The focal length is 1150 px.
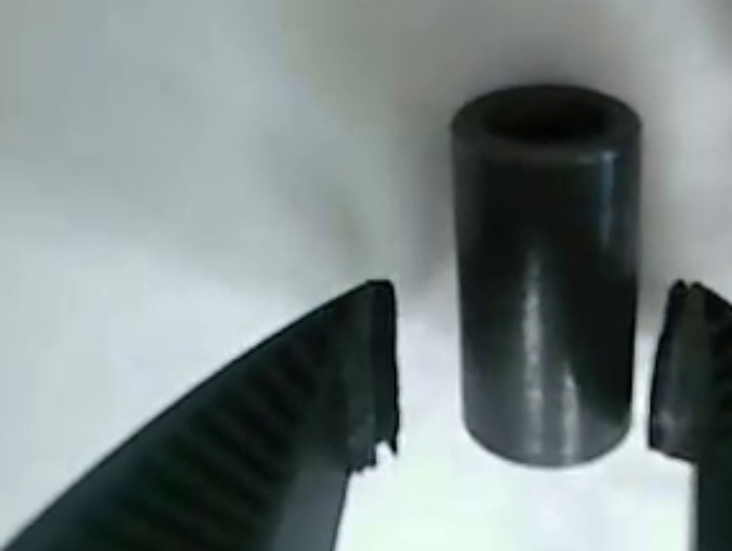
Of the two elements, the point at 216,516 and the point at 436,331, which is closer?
the point at 216,516

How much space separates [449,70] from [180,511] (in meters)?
0.054

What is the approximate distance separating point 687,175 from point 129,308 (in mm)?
69

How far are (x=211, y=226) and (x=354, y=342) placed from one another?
0.091 ft

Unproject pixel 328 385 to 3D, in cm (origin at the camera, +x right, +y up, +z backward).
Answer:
(-0.4, -1.1, -11.6)

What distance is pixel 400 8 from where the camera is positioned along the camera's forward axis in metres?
0.121

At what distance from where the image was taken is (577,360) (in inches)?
4.84

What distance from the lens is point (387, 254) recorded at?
0.452ft

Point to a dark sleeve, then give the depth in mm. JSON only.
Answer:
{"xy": [543, 272], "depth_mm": 118}

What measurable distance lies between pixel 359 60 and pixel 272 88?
0.010 metres

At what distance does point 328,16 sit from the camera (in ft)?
0.402

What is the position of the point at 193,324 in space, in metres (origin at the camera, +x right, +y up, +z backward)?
(-0.021, -0.006, -0.146)

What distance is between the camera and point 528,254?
0.117 meters

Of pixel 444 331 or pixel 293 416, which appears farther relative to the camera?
pixel 444 331

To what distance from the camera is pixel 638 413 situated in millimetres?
142

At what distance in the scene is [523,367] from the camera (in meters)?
0.124

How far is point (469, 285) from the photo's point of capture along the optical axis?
0.123 m
